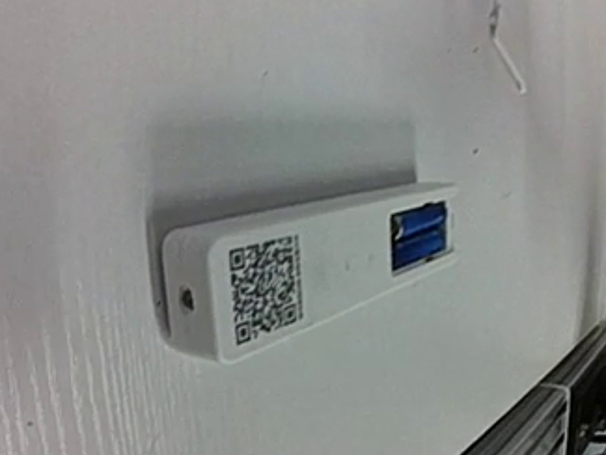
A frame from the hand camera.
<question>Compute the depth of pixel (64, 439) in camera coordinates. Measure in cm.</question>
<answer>14.6 centimeters</answer>
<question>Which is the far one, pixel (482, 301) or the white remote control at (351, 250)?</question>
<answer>Pixel (482, 301)</answer>
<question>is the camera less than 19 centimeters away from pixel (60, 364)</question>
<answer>Yes</answer>
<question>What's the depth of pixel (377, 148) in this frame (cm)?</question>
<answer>25.5 centimeters</answer>
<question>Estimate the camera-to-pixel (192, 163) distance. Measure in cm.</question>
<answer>17.8 centimeters</answer>
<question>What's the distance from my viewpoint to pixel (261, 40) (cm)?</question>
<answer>19.7 centimeters</answer>
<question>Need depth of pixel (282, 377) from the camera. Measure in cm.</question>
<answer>21.4 centimeters</answer>
